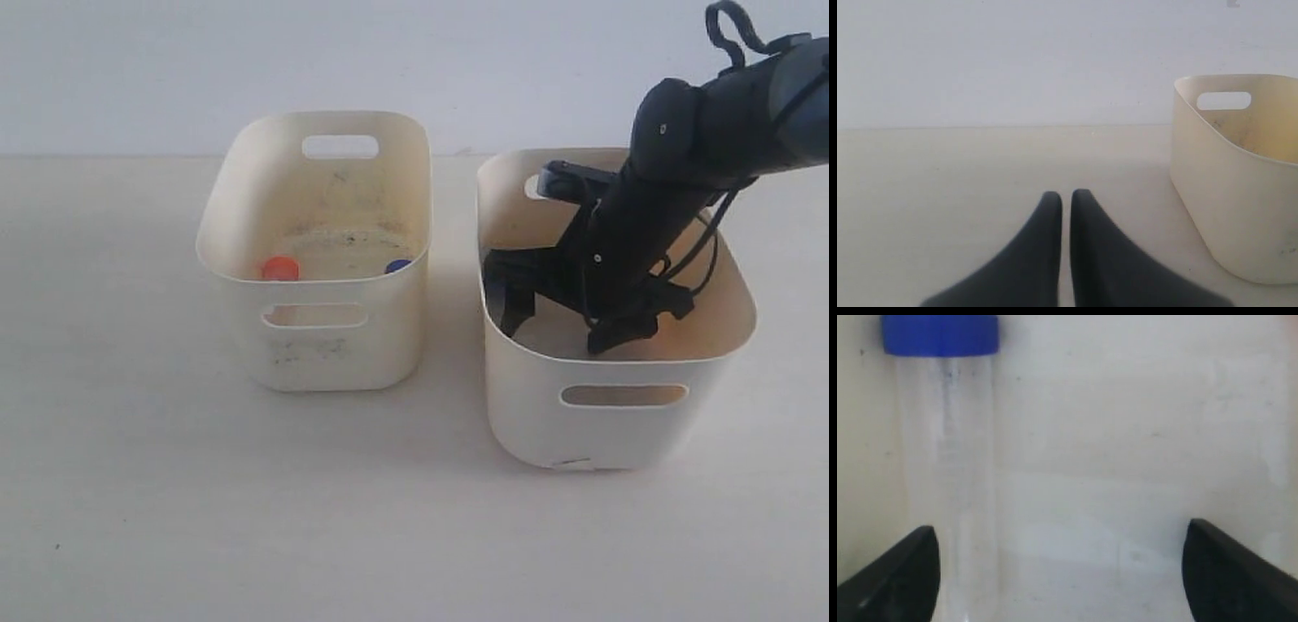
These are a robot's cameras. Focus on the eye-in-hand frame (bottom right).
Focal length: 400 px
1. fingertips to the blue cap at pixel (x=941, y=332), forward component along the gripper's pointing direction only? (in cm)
1.6cm
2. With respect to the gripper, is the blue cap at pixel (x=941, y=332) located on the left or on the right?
Left
